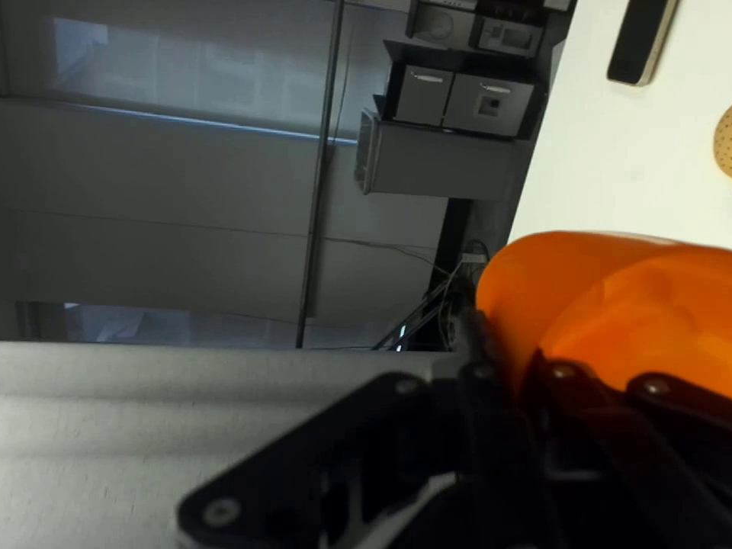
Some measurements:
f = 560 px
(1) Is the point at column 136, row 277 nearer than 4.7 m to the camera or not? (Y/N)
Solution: Y.
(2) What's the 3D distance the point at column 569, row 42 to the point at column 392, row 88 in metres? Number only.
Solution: 1.71
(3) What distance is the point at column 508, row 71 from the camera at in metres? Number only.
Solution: 2.49
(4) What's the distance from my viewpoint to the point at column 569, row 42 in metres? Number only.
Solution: 0.75
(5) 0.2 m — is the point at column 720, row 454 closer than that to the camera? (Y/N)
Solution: Y.
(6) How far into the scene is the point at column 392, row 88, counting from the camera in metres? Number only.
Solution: 2.38
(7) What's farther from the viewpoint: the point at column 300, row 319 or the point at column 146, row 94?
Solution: point at column 300, row 319
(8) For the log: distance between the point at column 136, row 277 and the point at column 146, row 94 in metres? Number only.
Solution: 0.94
